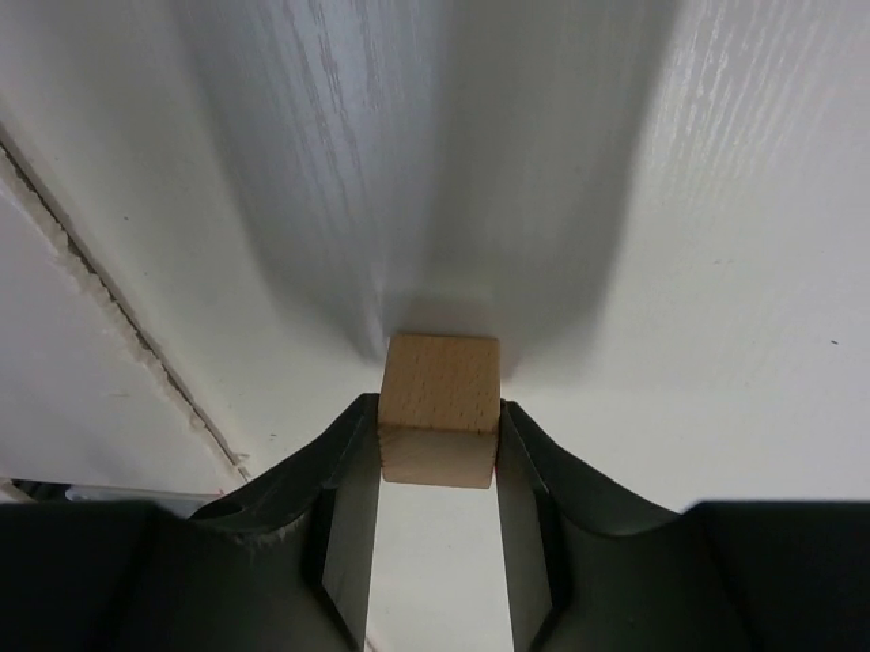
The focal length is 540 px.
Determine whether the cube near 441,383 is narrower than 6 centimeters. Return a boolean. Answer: True
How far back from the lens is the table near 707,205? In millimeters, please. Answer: About 107 millimeters
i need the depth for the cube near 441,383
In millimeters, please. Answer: About 132 millimeters
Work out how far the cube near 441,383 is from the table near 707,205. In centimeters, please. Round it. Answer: About 7 centimeters
